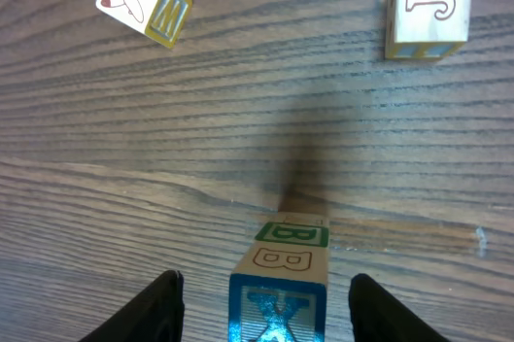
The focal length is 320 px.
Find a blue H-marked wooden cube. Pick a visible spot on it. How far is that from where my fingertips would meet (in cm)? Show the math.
Where the fingertips would meet: at (274, 289), depth: about 9.5 cm
Blue H-marked wooden cube: at (279, 278), depth: about 9.2 cm
Ahead = object depth - fingertip depth = 9.2 - 9.5 = -0.3 cm
Right of the fingertips: about 0.1 cm
Down from the fingertips: about -0.4 cm
Total distance = sqrt(ahead^2 + right^2 + down^2) = sqrt((-0.3)^2 + 0.1^2 + (-0.4)^2) = 0.5 cm
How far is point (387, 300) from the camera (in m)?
0.074
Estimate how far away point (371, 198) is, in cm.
17.3
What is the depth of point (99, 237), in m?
0.206
